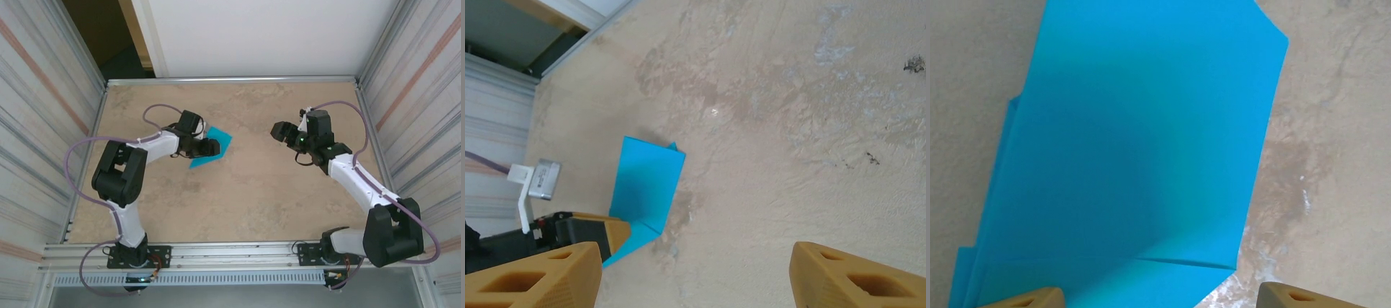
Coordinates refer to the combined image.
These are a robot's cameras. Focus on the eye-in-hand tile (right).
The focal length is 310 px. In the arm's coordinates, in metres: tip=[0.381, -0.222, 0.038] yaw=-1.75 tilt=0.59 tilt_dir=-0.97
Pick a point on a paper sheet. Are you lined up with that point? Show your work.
Paper sheet: at (1143, 140)
Going straight down, the gripper lands at: (1137, 279)
Gap right in the picture: about 0.001 m
Gap up in the picture: about 0.049 m
Picture right, in the arm's axes = (cos(yaw), sin(yaw)) = (cos(-1.75), sin(-1.75)) = (-0.178, -0.984)
Picture up, in the arm's axes = (-sin(yaw), cos(yaw)) = (0.984, -0.178)
Move = gap right * picture right + gap up * picture up = 0.001 * (-0.178, -0.984) + 0.049 * (0.984, -0.178) = (0.048, -0.010) m
New position = tip + move = (0.381, -0.222) + (0.048, -0.010) = (0.429, -0.232) m
Length of the move = sqrt(0.048^2 + (-0.010)^2) = 0.049 m
Lined up (within 0.02 m)? 0.049 >= 0.02, so no
